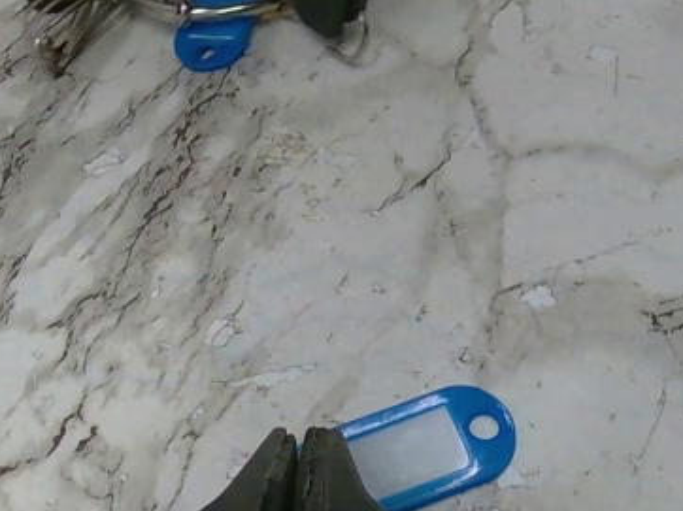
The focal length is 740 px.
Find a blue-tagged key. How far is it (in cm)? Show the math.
Location: (421, 449)
Opposite edges: (416, 399), (451, 494)
Size in pixels = √((451 - 416)² + (494 - 399)²) = 101 px
True size ≈ 2.2 cm
Distance = focal length × true size / size in pixels = 740 × 2.2 / 101 = 16.1 cm
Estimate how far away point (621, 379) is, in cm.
15.6
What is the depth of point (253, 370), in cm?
16.7
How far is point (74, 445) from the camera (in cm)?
16.3
